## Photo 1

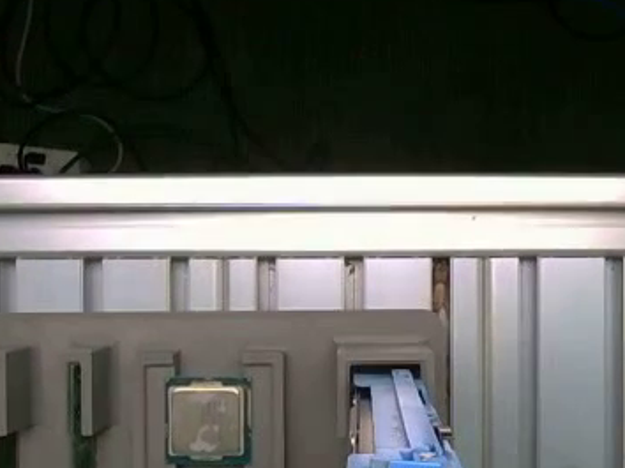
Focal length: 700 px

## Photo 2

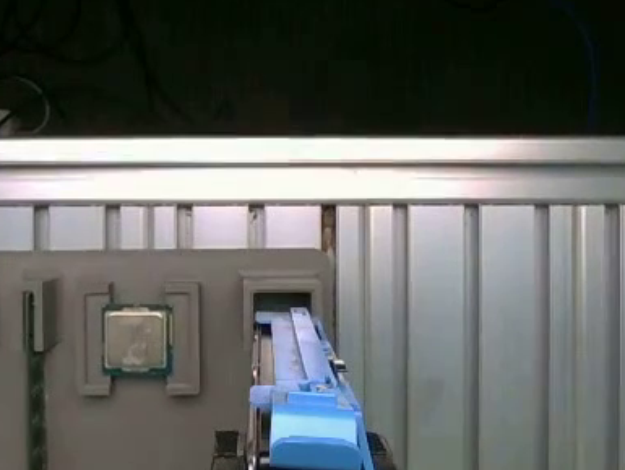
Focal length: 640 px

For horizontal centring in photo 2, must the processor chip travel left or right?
right
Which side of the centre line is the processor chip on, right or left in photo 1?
left
